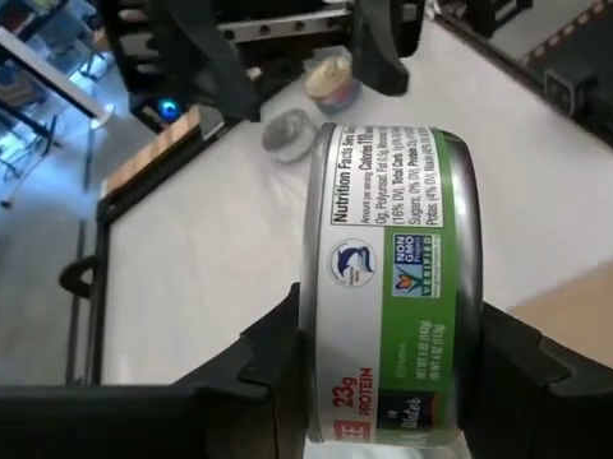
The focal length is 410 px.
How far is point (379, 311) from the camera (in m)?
0.072
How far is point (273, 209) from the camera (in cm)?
62.5
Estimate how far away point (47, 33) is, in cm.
336.6
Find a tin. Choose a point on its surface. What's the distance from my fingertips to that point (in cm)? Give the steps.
Where the fingertips would meet: at (374, 305), depth ≈ 11.0 cm
Tin: at (392, 246), depth ≈ 7.3 cm
Ahead = object depth − fingertip depth = 7.3 − 11.0 = -3.7 cm
Right of the fingertips ≈ 0.0 cm
Down from the fingertips ≈ -1.7 cm
Distance = √(ahead² + right² + down²) = √((-3.7)² + 0.0² + (-1.7)²) = 4.1 cm
